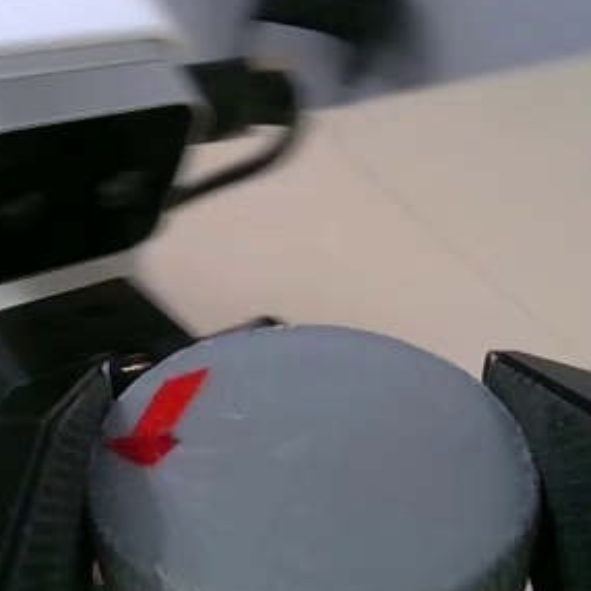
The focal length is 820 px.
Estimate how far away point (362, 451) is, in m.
0.084
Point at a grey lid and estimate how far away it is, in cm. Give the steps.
Pixel: (329, 536)
Edge pixels: (91, 509), (536, 509)
Apparent size = 536 - 91 = 445 px
Physical size: about 4.3 cm
Distance = focal length * physical size / apparent size = 820 * 4.3 / 445 = 7.9 cm
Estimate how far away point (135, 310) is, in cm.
16.2
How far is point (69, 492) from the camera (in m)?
0.077
